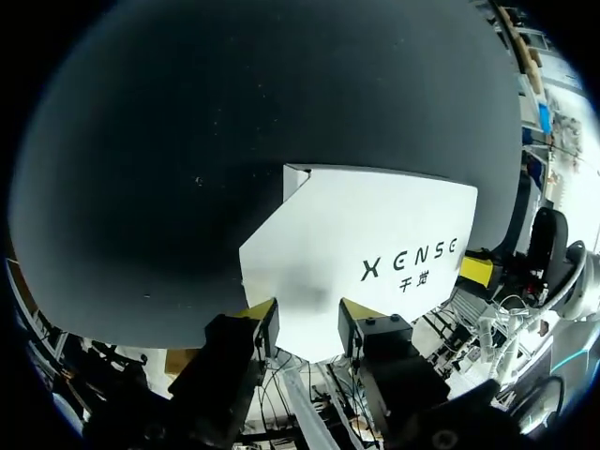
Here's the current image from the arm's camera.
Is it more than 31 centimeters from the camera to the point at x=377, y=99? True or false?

False.

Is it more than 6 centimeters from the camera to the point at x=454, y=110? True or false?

True.

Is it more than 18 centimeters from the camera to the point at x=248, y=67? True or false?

False.

